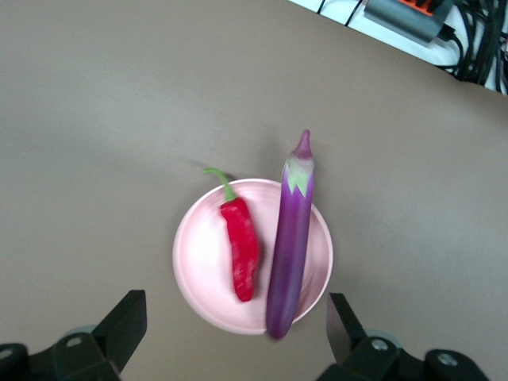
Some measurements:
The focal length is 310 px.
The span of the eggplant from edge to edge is 3 cm.
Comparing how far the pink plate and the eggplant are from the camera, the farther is the pink plate.
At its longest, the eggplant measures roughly 24 cm.
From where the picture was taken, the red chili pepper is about 36 cm away.
